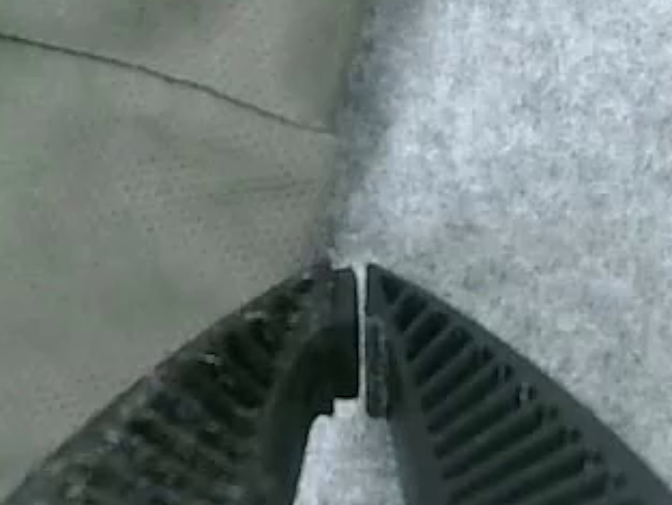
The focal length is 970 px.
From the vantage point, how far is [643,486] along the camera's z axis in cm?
9.2

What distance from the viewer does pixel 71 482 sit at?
0.097m

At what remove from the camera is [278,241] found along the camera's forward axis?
162mm

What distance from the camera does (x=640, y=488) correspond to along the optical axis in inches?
3.63

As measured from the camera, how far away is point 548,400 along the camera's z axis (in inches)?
4.08

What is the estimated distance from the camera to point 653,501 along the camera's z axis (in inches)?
3.58

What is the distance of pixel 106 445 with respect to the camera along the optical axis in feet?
0.334

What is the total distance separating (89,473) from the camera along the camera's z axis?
9.9 cm
